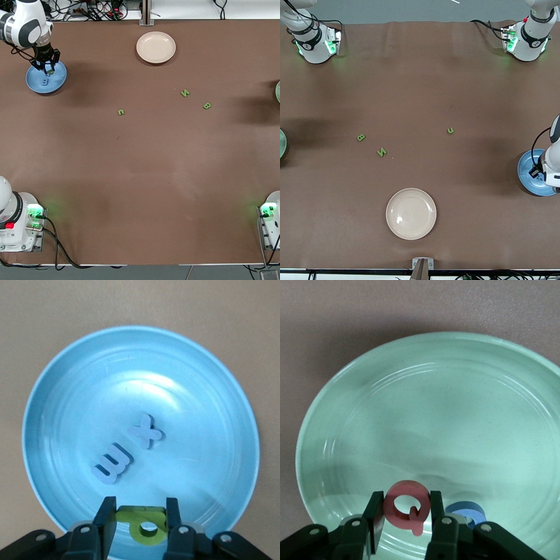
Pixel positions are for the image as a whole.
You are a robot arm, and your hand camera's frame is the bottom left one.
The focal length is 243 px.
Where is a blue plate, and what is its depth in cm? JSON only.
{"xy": [67, 383], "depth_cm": 20.8}
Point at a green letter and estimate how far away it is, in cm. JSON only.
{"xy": [142, 521], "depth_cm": 14.3}
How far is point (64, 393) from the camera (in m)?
0.211
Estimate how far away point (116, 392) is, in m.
0.209
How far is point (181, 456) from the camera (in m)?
0.209
